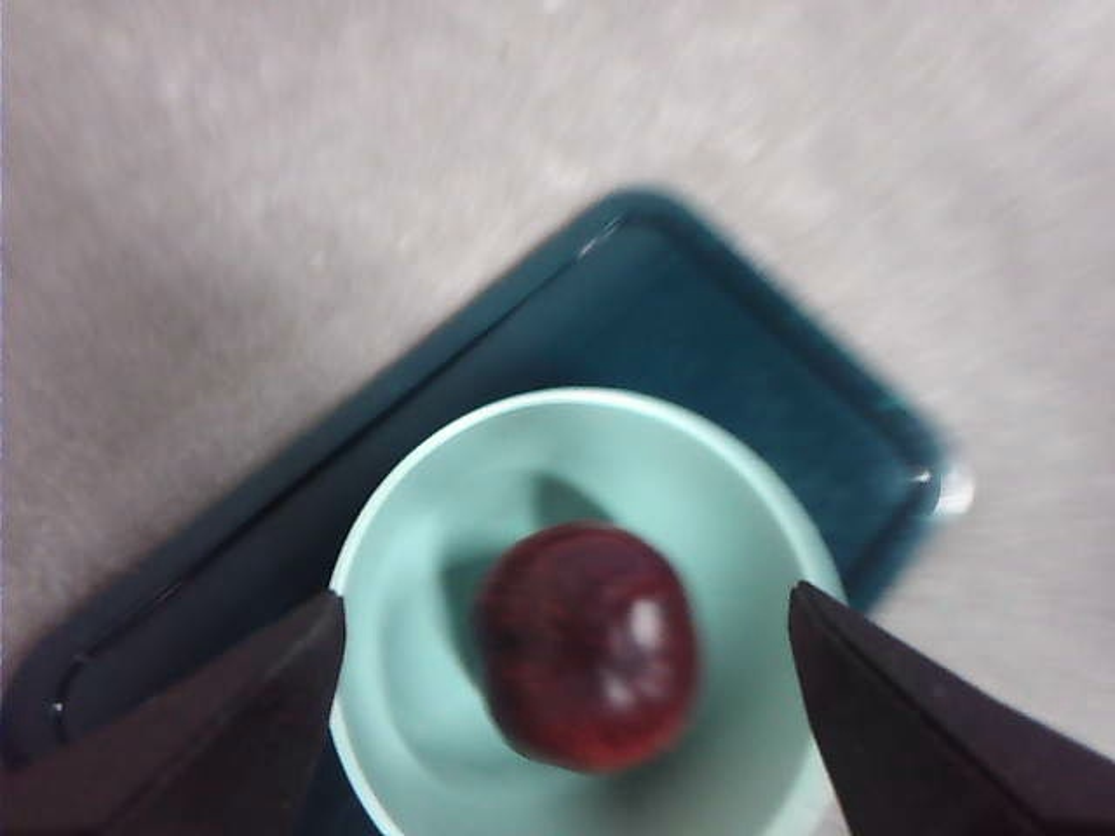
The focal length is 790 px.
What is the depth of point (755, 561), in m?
0.215
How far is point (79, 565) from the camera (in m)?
0.225
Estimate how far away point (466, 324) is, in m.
0.267
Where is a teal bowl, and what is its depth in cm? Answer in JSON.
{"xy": [528, 462], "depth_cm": 22.8}
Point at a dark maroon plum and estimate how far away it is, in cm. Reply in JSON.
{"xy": [586, 636], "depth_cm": 18.5}
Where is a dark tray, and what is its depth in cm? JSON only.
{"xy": [636, 300], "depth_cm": 28.3}
